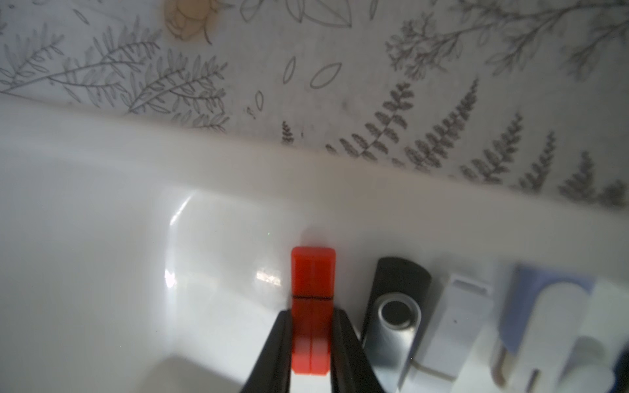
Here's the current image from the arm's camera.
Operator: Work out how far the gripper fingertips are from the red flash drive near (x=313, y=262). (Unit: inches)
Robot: Around 1.1 in
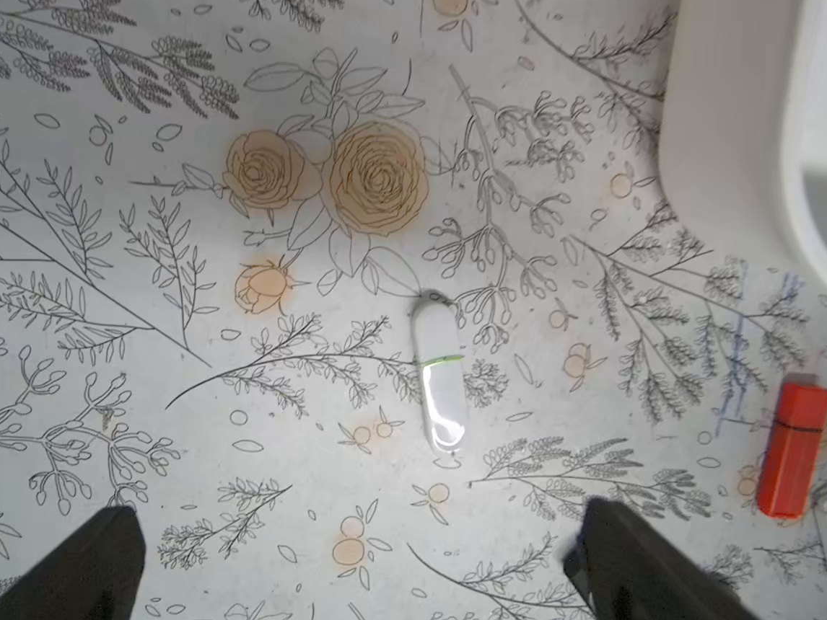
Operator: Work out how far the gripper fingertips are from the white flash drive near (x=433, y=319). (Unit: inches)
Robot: Around 3.7 in
